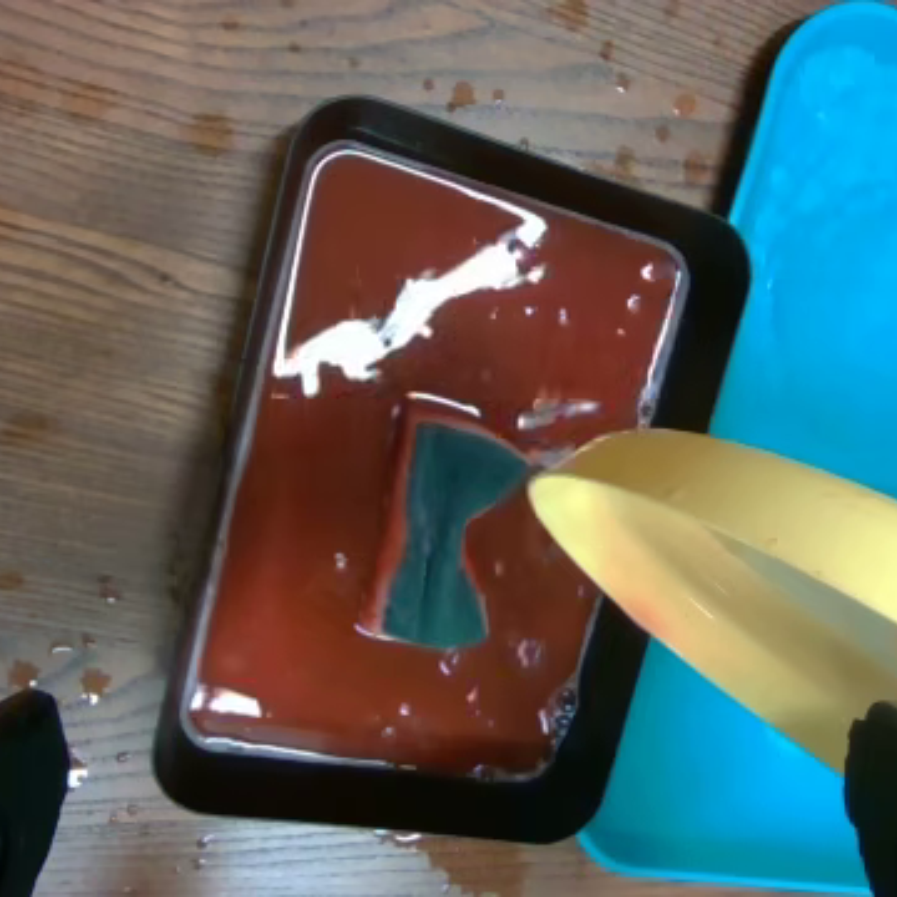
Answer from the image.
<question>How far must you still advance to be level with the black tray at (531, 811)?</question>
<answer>Around 0.186 m forward.</answer>
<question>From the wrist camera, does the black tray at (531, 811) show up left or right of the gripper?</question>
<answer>I'm going with right.</answer>
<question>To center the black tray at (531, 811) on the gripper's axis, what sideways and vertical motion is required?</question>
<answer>Move the gripper 0.033 m right and 0.235 m down.</answer>
